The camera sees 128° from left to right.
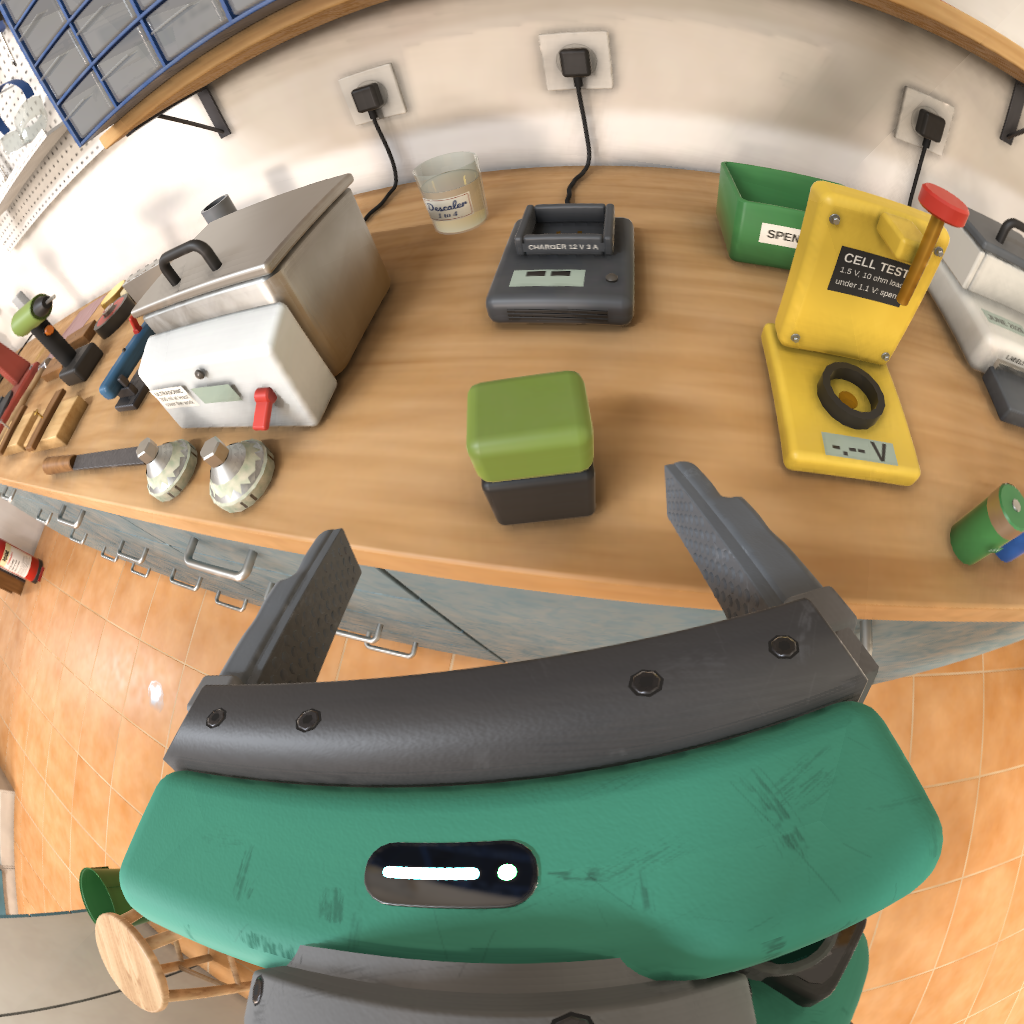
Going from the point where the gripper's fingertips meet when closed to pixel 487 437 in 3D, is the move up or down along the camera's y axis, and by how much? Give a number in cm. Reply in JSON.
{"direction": "up", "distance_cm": 3.7}

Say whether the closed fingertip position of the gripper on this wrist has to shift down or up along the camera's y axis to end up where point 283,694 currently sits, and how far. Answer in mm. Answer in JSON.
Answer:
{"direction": "down", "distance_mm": 28}

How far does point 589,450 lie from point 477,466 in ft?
0.176

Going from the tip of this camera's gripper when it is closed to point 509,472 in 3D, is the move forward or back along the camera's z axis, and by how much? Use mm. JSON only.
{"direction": "forward", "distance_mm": 68}

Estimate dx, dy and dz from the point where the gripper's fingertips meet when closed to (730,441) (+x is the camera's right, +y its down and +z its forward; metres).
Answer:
(0.148, -0.050, 0.125)

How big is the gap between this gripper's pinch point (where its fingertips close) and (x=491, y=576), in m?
0.135

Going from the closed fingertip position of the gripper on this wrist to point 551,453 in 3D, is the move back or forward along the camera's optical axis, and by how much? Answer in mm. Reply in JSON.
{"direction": "forward", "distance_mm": 54}

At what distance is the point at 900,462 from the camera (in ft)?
0.743

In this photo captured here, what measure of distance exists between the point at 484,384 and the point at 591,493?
8.1 cm

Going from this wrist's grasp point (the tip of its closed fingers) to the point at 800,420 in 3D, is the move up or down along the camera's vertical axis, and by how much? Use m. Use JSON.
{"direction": "up", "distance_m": 0.063}

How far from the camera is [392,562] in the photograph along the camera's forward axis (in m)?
0.299

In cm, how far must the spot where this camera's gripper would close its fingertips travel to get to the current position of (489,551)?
12.2

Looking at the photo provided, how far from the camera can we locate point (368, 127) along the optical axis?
47.6 centimetres

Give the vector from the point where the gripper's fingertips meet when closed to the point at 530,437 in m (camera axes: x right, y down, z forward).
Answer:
(0.011, -0.037, 0.049)

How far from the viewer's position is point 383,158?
0.526 meters

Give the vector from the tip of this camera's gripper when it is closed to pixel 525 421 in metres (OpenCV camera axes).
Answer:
(0.009, -0.045, 0.052)

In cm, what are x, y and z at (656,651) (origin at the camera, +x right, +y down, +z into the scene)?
(2.1, 2.0, 6.1)

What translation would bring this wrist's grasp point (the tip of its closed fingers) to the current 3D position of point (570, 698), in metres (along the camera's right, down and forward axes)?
(0.011, 0.021, -0.096)

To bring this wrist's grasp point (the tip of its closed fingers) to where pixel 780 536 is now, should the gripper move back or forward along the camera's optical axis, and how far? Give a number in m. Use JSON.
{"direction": "forward", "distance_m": 0.091}

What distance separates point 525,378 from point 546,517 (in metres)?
0.086
